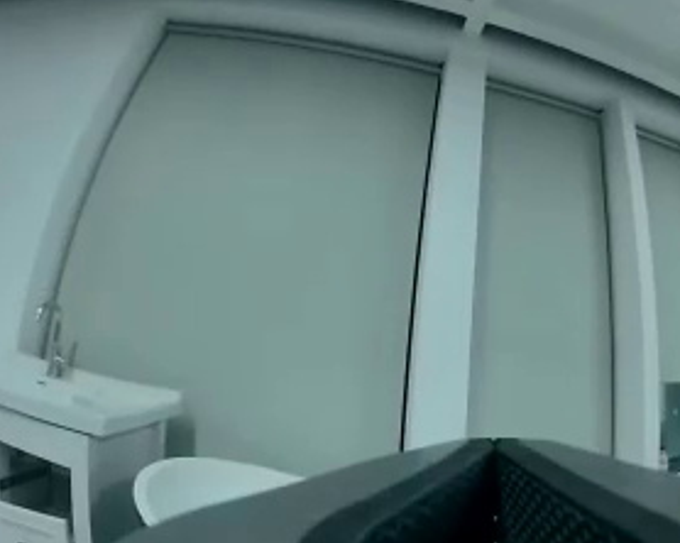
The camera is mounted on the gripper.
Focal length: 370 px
In this photo, does pixel (551, 282) lie less than 70 centimetres from the point the shot was taken from? Answer: no
How far is pixel (387, 258) from where the picture was taken? Roughly is fine. Answer: 155 centimetres
Estimate the real-world distance between pixel (551, 282) and pixel (536, 182). Roughly is fine. Answer: 53 centimetres
